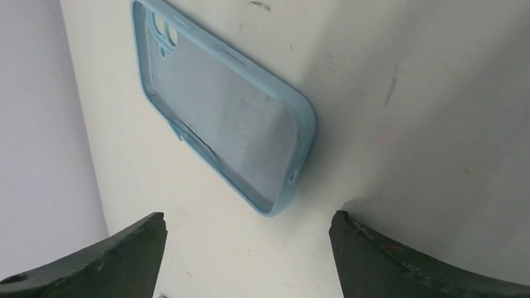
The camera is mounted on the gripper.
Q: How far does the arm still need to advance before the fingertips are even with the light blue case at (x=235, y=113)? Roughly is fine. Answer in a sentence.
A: Along the tool axis, the light blue case at (x=235, y=113) sits beyond the tool tip by 6 centimeters.
